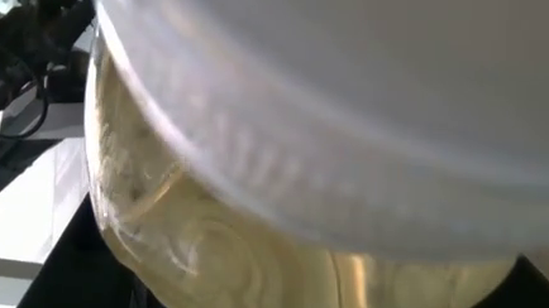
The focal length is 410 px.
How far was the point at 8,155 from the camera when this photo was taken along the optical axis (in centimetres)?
52.8

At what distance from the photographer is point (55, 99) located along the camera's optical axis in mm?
494

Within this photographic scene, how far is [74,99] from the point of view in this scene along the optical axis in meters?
0.507

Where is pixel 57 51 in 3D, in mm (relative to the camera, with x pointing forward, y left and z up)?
(474, 266, 127)

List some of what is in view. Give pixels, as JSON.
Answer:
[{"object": "bottle", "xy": [238, 260]}]

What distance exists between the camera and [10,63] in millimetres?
456

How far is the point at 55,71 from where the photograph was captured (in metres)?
0.486

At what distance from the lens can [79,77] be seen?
502 millimetres

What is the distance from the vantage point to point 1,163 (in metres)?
0.533

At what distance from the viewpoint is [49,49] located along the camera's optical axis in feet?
1.535
